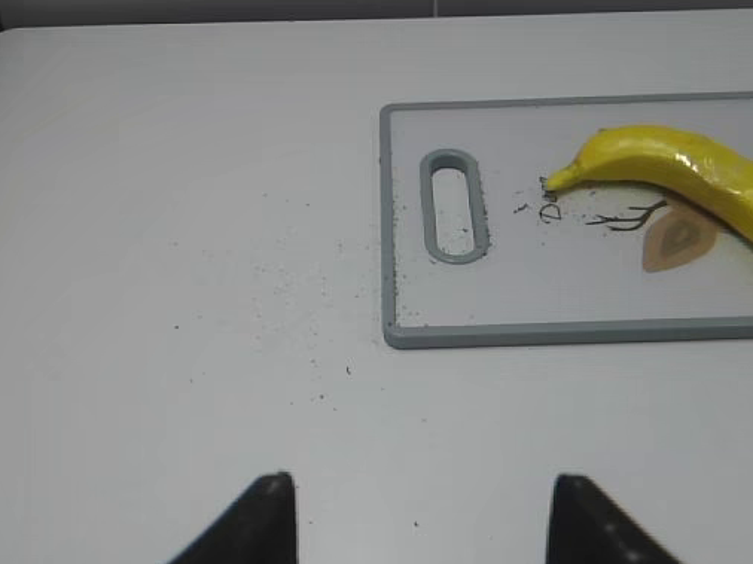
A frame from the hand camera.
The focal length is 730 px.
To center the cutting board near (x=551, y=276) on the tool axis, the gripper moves 0.082 metres to the right and 0.047 metres down.
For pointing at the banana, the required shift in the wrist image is up.
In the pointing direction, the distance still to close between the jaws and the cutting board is 0.323 metres.
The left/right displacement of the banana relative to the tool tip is 0.164 metres to the right.
